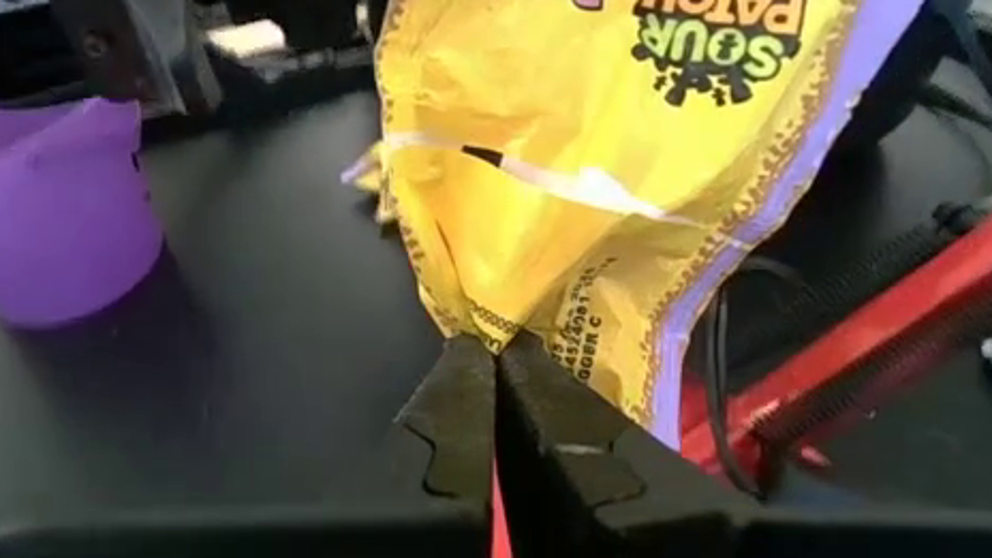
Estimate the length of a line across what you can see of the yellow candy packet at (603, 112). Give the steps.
Actual span ≈ 7.2 cm
Opposite edges: (388, 9), (793, 204)
Span in the image = √((793 - 388)² + (204 - 9)²) = 449 px
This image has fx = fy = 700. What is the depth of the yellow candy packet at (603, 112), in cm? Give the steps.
Depth = focal length × actual span / span in the image = 700 × 7.2 / 449 = 11.2 cm
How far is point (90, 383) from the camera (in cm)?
36.7
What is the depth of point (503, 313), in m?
0.106
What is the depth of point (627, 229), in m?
0.103
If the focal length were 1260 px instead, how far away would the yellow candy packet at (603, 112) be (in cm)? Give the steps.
Depth = focal length × actual span / span in the image = 1260 × 7.2 / 449 = 20.2 cm
